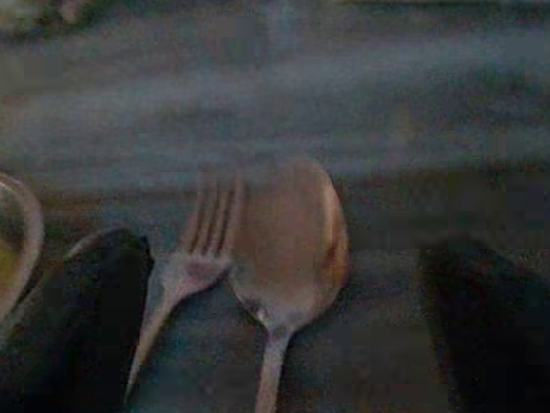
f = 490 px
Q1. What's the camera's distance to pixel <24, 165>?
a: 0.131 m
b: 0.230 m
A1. b

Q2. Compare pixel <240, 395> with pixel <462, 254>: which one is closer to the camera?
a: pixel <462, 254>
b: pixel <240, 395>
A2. a

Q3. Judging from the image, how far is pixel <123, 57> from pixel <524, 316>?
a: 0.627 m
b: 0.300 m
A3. b

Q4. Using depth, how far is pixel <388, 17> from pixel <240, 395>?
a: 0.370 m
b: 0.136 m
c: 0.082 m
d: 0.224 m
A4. d

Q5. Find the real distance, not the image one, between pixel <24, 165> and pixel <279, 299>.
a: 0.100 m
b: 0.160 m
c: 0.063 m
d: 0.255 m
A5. b

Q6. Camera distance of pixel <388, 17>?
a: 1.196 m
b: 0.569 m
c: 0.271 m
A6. c

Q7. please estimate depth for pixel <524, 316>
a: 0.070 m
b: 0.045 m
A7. a

